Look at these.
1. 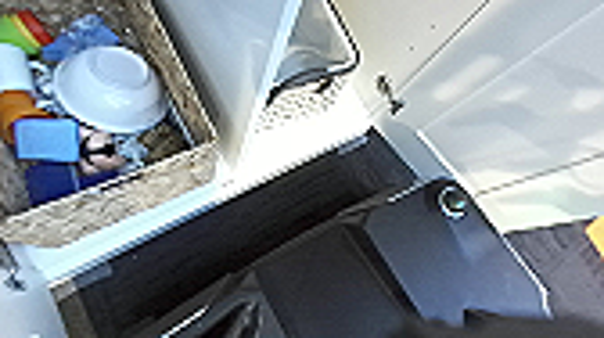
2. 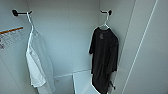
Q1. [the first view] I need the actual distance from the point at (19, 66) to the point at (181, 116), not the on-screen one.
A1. 0.279 m

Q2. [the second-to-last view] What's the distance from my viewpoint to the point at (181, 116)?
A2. 0.610 m

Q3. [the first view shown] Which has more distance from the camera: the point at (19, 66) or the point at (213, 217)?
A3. the point at (213, 217)

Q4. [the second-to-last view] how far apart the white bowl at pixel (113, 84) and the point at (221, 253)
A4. 0.398 m

